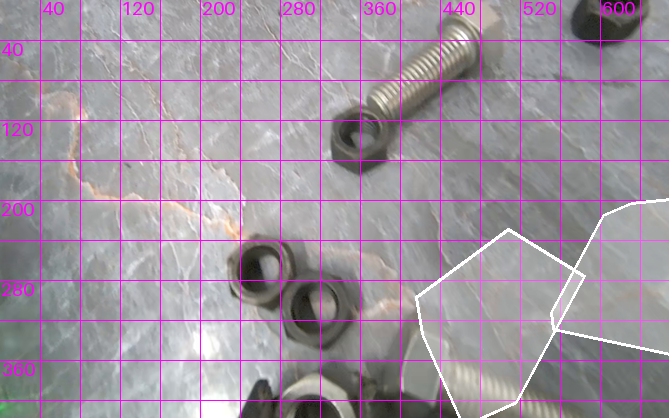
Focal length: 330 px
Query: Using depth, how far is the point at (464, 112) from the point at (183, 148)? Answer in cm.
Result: about 11.6 centimetres
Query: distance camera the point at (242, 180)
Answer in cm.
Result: about 13.0 centimetres
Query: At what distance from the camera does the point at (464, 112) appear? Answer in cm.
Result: about 13.5 centimetres
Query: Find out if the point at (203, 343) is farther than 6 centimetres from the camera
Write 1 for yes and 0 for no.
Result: 1
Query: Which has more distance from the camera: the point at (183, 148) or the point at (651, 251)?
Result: the point at (183, 148)
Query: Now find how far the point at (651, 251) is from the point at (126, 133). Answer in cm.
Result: about 20.0 centimetres
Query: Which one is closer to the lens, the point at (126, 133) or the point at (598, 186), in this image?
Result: the point at (598, 186)
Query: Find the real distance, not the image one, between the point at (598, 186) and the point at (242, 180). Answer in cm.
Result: about 12.7 centimetres
